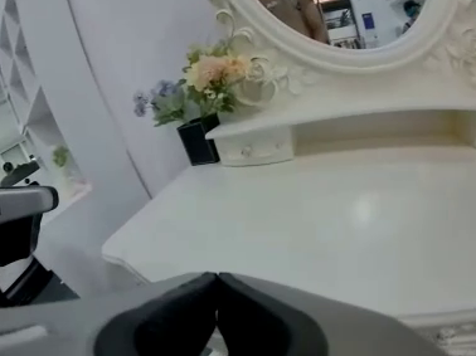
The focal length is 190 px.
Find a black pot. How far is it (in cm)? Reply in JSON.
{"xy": [200, 150], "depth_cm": 50.6}
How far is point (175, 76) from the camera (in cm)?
54.0
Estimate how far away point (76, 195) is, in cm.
75.9
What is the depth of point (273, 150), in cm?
37.1
